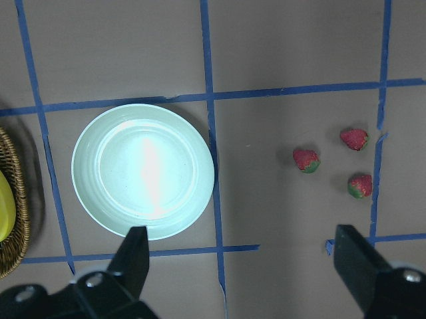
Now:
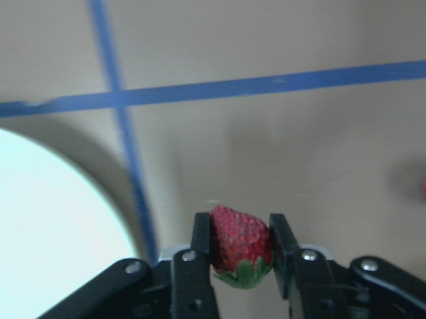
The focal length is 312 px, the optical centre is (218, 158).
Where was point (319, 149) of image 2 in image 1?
[296, 119]
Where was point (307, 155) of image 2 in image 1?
[291, 122]
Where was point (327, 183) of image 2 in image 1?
[300, 135]
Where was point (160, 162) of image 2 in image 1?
[226, 126]
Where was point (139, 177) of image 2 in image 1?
[215, 133]
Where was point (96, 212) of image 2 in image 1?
[196, 148]
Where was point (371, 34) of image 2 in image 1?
[316, 72]
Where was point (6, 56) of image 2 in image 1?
[159, 75]
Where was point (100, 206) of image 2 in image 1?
[199, 144]
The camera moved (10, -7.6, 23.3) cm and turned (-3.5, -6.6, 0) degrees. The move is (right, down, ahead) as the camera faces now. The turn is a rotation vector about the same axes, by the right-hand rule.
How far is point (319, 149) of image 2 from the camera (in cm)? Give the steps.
Same point in image 1: (296, 119)
Lens distortion: small
Without the rotation = (296, 119) rotated by (3.5, 6.6, 0) degrees = (336, 98)
Parallax in y = 98 - 149 = -51 px
Pixels from centre = 98 - 158 = -60 px
Depth = (focal length * move down - pixels from centre * move ahead) / parallax = (312 * (-7.6) - (-60) * 23.3) / (-51) = (-2371.2 - (-1398)) / (-51) = -973.2 / (-51) = 19.1 cm
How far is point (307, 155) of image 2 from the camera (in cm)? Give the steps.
Same point in image 1: (291, 122)
Lens distortion: small
Without the rotation = (291, 122) rotated by (3.5, 6.6, 0) degrees = (331, 101)
Parallax in y = 101 - 155 = -54 px
Pixels from centre = 101 - 158 = -57 px
Depth = (focal length * move down - pixels from centre * move ahead) / parallax = (312 * (-7.6) - (-57) * 23.3) / (-54) = (-2371.2 - (-1328.1)) / (-54) = -1043.1 / (-54) = 19.3 cm
